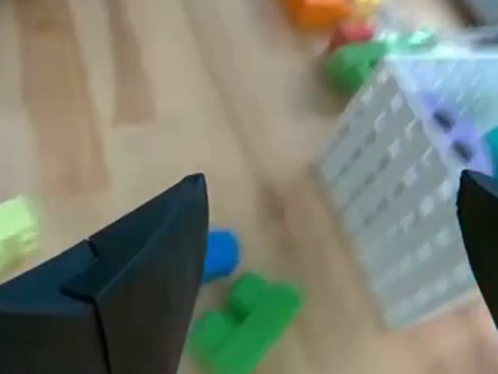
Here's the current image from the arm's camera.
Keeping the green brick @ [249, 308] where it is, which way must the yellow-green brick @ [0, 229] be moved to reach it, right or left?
Right.
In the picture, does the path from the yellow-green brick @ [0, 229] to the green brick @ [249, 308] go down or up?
Down.
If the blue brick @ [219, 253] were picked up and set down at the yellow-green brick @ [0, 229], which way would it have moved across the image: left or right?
Left.
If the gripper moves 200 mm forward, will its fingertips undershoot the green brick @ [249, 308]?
No.
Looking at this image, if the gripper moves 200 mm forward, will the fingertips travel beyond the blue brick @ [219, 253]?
Yes.
